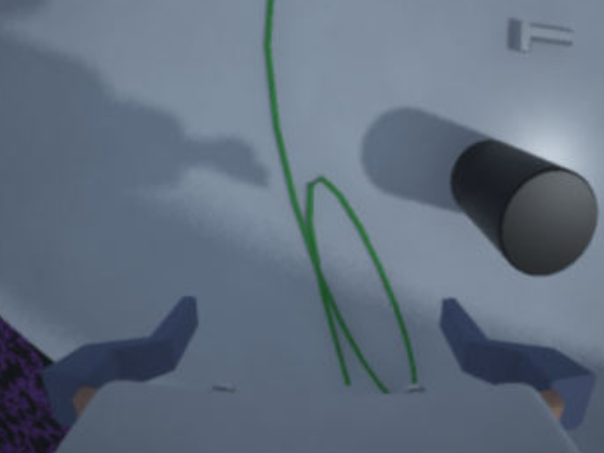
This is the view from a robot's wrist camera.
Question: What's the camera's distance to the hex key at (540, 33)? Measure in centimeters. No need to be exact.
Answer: around 20 cm

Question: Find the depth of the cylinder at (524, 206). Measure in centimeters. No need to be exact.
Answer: around 15 cm

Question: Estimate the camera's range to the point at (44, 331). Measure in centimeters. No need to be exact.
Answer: around 29 cm

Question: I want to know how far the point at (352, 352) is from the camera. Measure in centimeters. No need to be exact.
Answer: around 27 cm

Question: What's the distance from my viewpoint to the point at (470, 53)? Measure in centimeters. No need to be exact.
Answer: around 21 cm

